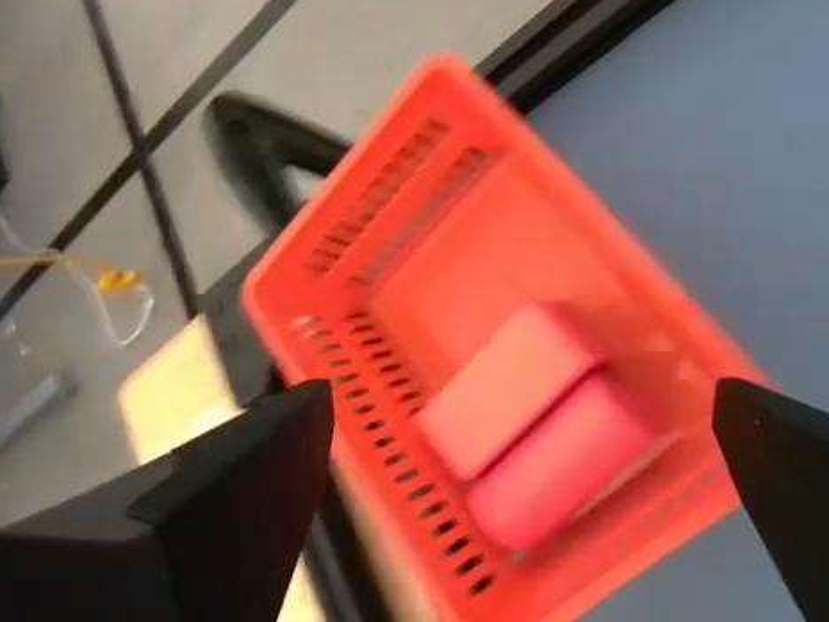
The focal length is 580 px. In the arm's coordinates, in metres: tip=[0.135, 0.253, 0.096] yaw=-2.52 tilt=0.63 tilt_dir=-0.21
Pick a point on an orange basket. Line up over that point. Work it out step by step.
Orange basket: at (455, 229)
Where the gripper would land: (614, 391)
Offset right in the picture ≈ -0.068 m
Offset up in the picture ≈ 0.063 m
Picture right, in the arm's axes = (cos(yaw), sin(yaw)) = (cos(-2.52), sin(-2.52)) = (-0.813, -0.582)
Picture up, in the arm's axes = (-sin(yaw), cos(yaw)) = (0.582, -0.813)
Move = offset right × picture right + offset up × picture up = -0.068 × (-0.813, -0.582) + 0.063 × (0.582, -0.813) = (0.092, -0.012) m
New position = tip + move = (0.135, 0.253) + (0.092, -0.012) = (0.227, 0.241) m
Distance to move = √(0.092² + (-0.012)²) = 0.093 m
Lined up before the move (within 0.02 m)? 0.093 ≥ 0.02, so no
